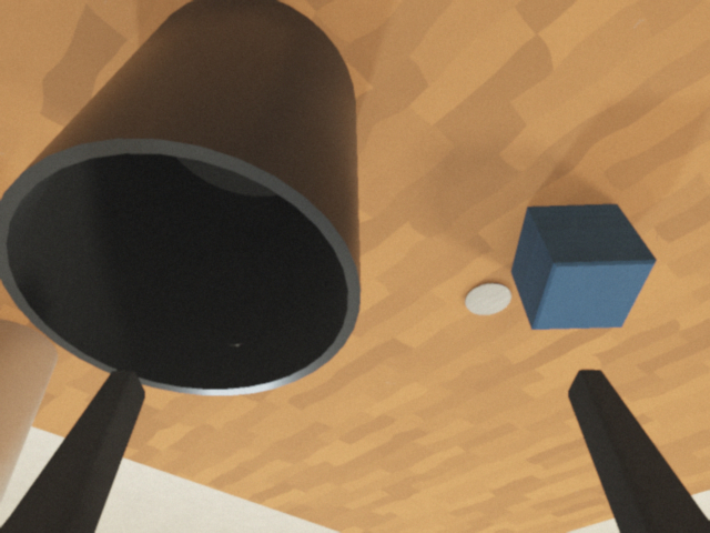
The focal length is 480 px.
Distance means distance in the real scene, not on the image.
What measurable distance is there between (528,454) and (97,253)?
359mm

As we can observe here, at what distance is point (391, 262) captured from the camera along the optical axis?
246 mm

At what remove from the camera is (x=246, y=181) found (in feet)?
0.682

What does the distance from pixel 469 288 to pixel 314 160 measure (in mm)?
170

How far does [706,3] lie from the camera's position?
0.546 ft

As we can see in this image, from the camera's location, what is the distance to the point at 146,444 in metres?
0.370

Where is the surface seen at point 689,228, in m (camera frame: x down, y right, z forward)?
(-0.018, 0.161, 0.233)

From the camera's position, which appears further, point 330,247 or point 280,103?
point 330,247

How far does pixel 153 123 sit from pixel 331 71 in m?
0.078

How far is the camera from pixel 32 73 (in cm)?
18.0

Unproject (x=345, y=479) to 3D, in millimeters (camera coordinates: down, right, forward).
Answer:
(182, -8, 413)

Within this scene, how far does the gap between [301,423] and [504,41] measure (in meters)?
0.279

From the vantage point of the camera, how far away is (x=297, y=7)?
0.166m

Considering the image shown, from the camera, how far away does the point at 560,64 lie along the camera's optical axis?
18.0 cm

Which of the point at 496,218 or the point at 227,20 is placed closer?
the point at 227,20

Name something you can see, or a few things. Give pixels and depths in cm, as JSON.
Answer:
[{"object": "mug", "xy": [198, 231], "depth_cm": 18.5}, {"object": "coin", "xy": [487, 298], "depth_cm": 26.1}, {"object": "cube", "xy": [579, 267], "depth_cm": 19.3}]

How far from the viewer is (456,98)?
0.188 metres

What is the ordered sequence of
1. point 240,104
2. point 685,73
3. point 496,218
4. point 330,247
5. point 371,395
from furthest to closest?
point 371,395 > point 496,218 > point 685,73 > point 330,247 > point 240,104
